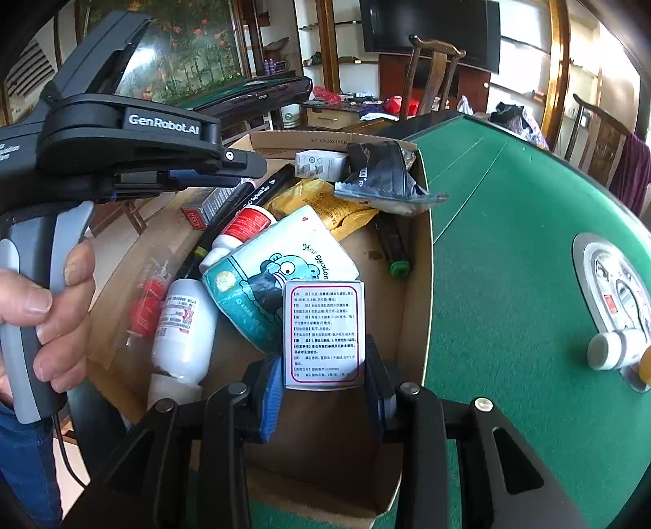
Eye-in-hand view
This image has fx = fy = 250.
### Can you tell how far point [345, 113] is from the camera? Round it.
~7 ft

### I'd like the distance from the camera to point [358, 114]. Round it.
~6 ft

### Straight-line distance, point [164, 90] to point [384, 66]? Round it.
~8 ft

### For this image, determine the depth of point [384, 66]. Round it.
~6 ft

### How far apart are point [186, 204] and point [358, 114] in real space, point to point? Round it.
~7 ft

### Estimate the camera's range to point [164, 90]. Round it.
~6 ft

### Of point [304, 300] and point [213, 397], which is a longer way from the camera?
Point [304, 300]

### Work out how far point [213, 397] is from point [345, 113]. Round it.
~8 ft

